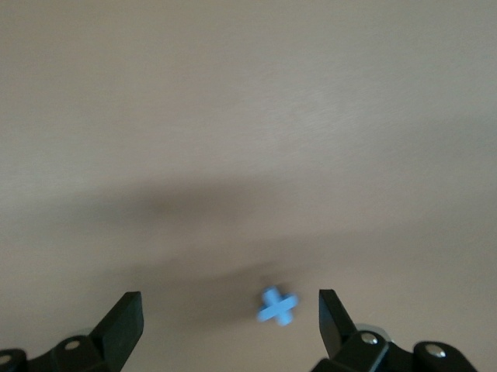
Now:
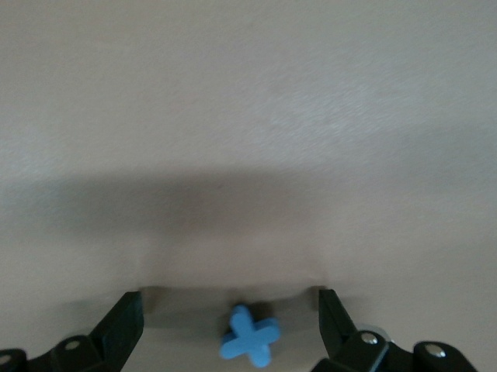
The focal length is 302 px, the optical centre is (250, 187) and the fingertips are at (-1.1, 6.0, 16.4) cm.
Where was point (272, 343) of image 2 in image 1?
[293, 308]
